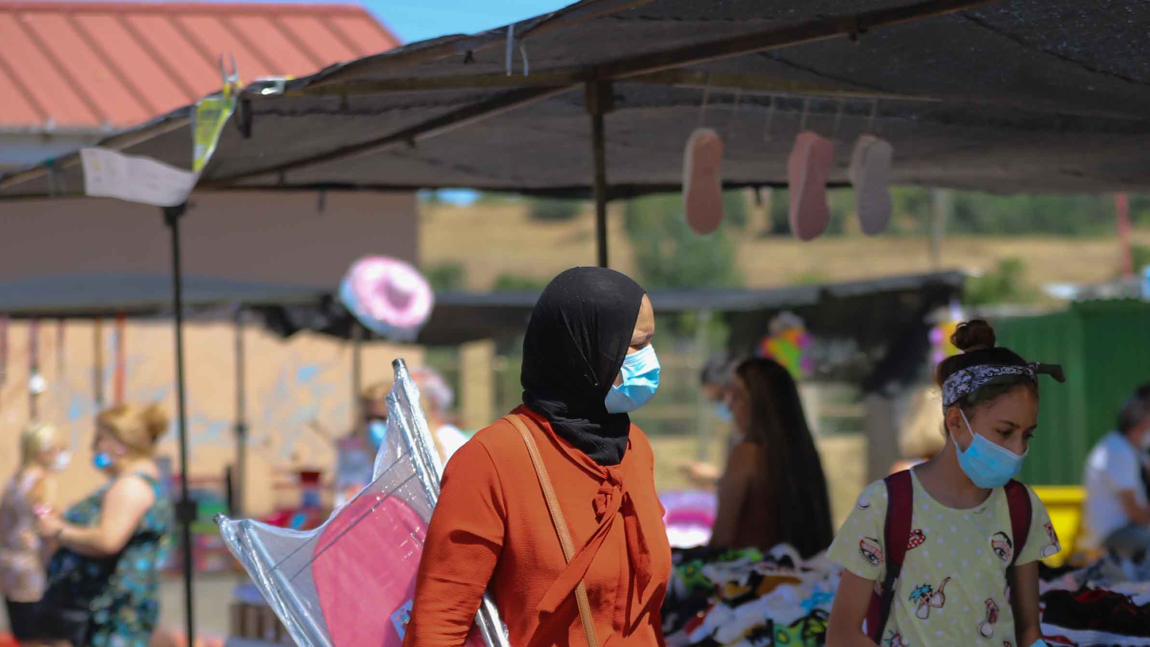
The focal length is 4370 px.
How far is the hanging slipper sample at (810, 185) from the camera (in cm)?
1427.8
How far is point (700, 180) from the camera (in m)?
14.038
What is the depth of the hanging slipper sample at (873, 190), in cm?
1410.0
